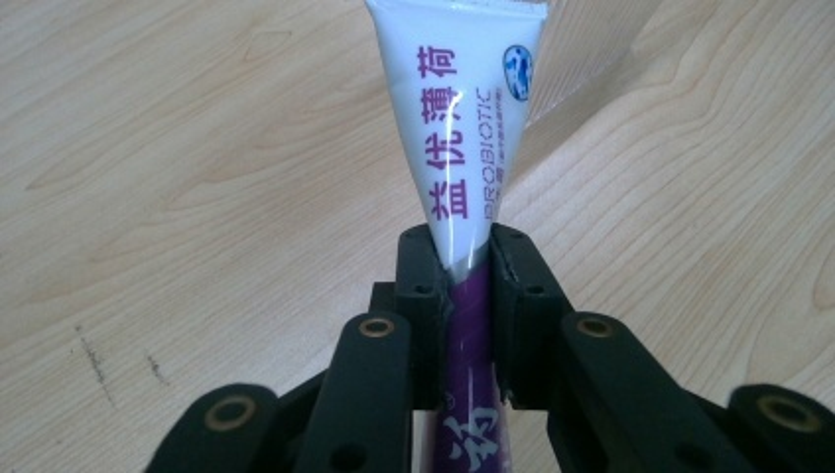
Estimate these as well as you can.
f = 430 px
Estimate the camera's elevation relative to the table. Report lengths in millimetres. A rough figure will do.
Around 191 mm.
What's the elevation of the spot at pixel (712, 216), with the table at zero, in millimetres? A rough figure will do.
Around 0 mm.
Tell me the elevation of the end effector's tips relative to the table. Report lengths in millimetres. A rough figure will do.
Around 80 mm.
